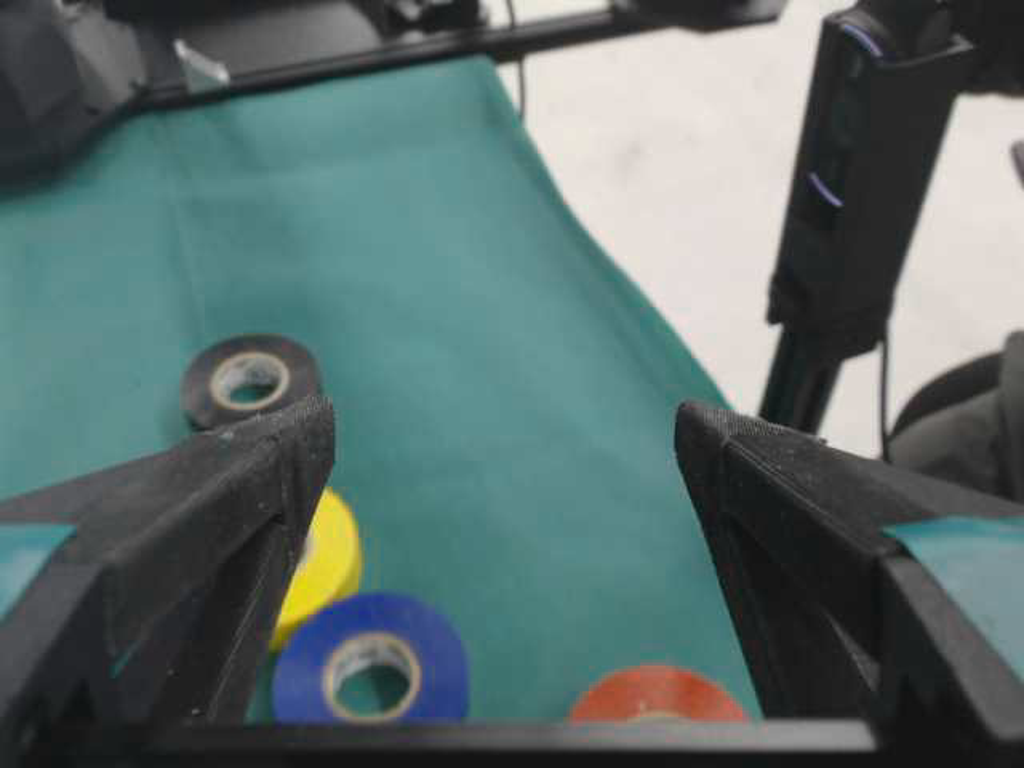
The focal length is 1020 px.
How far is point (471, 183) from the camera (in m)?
0.653
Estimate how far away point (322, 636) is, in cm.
40.7
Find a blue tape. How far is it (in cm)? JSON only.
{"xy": [364, 628], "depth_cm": 41.0}
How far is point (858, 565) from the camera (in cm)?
10.1
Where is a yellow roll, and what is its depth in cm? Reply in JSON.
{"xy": [328, 572], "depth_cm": 42.7}
